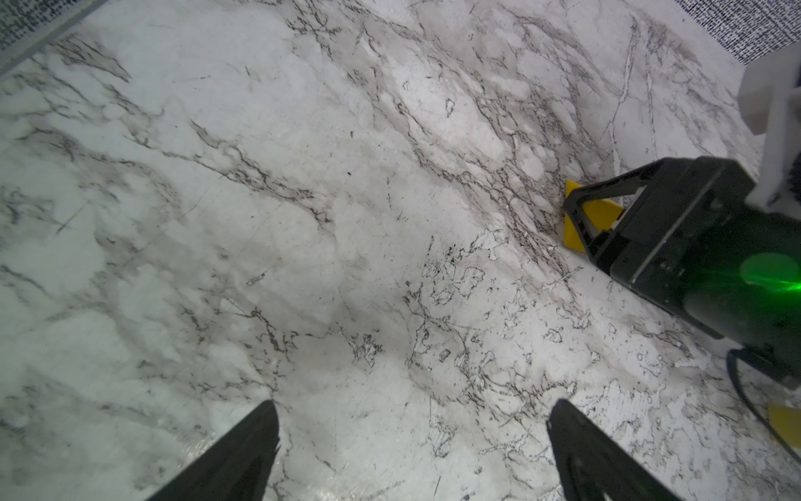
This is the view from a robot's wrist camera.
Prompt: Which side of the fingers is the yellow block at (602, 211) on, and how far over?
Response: 156 millimetres right

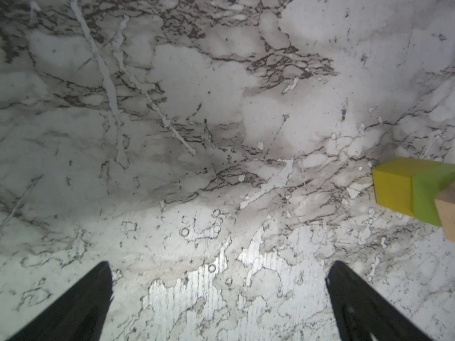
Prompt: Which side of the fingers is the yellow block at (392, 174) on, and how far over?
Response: 128 millimetres right

